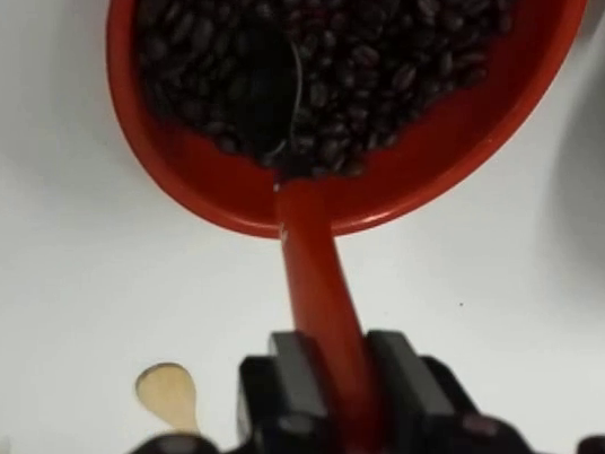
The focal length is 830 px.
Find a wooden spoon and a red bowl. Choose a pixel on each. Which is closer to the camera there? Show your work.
Wooden spoon: pixel (165, 387), depth ≈ 42.5 cm
Red bowl: pixel (210, 179), depth ≈ 29.3 cm
Compare the depths: 29.3 < 42.5
Closer to the camera: red bowl
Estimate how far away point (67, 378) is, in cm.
41.0
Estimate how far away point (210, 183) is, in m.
0.291
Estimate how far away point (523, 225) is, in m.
0.411
